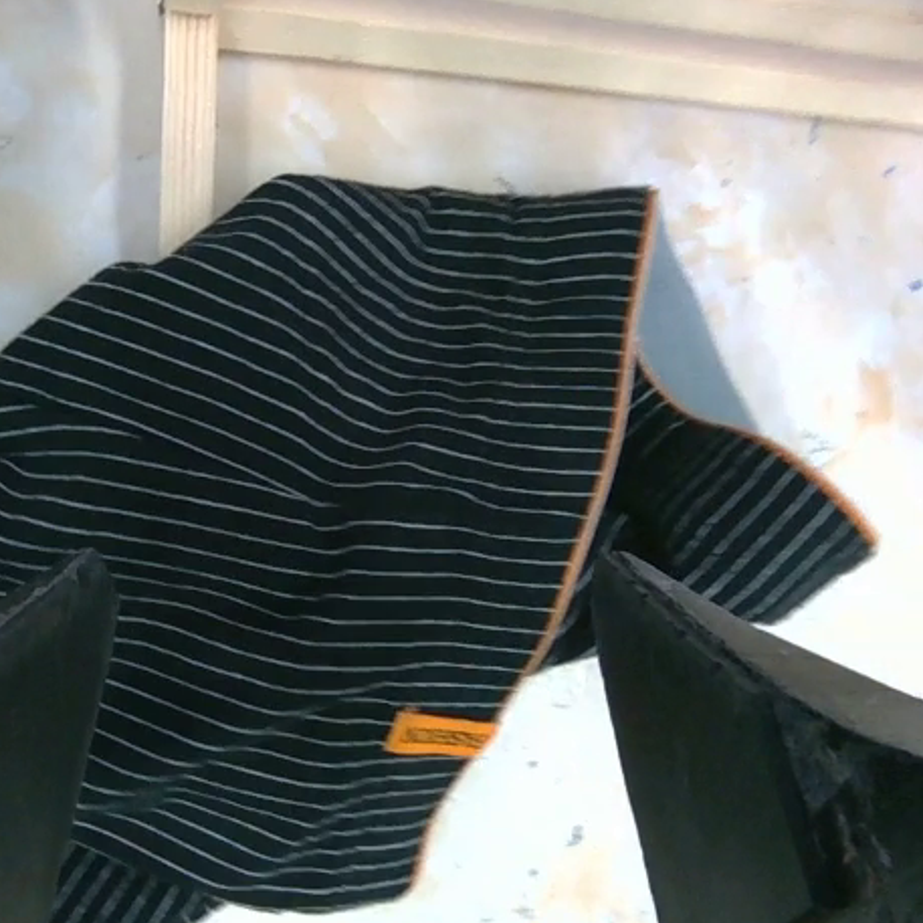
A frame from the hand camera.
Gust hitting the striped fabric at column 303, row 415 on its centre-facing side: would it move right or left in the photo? left
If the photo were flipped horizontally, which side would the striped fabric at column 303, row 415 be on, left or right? right
